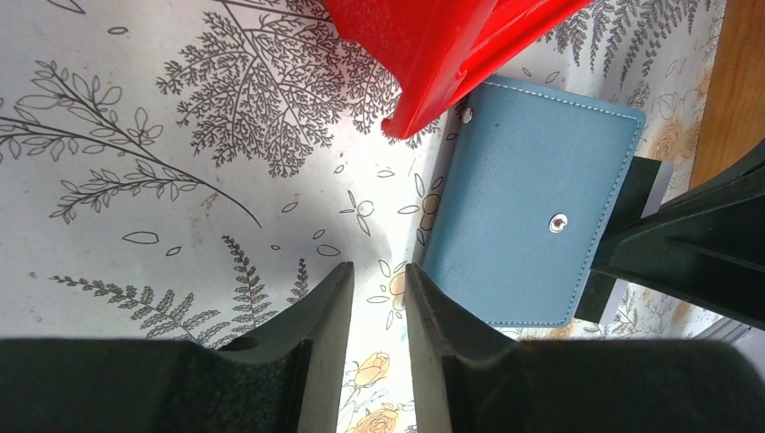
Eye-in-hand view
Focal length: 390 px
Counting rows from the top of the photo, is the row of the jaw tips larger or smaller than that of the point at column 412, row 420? The row number is smaller for the jaw tips.
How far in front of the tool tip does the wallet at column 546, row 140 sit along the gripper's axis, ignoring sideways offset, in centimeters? 4.2cm more.
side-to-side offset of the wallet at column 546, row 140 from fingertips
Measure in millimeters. 67mm right to line up with the wallet at column 546, row 140.
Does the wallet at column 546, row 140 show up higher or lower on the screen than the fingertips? In the frame, the wallet at column 546, row 140 appears higher than the fingertips.
